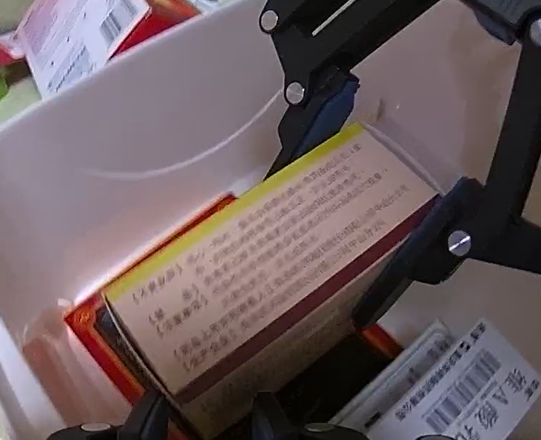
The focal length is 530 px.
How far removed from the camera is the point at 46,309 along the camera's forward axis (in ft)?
0.77

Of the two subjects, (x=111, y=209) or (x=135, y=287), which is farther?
(x=111, y=209)

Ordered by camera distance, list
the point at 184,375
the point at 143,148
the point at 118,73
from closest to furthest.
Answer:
the point at 184,375
the point at 118,73
the point at 143,148

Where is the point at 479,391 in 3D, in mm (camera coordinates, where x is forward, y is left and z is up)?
(172, -75, -58)

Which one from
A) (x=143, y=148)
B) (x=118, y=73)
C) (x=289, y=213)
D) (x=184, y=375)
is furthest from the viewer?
(x=143, y=148)

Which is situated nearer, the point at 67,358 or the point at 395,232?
the point at 395,232

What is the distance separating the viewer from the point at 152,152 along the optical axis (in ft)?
0.83

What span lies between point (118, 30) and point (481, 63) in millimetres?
204

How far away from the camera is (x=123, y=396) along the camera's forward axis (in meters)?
0.22

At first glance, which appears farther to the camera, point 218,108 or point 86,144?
point 218,108

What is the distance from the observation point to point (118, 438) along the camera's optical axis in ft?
0.35

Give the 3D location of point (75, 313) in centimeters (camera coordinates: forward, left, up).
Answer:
(24.1, 9.3, -4.3)

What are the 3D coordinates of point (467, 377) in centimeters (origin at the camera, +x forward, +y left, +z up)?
(17.5, -7.1, -5.4)

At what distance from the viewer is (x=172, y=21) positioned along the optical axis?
28.6cm

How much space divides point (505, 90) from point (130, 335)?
0.24 m

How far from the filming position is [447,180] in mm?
321

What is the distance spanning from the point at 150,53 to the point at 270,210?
103 millimetres

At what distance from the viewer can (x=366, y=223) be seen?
0.528 ft

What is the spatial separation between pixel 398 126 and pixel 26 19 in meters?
0.28

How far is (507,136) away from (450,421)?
0.315ft

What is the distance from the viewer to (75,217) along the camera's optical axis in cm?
23.4

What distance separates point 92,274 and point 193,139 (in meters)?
0.09

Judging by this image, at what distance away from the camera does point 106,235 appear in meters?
0.25
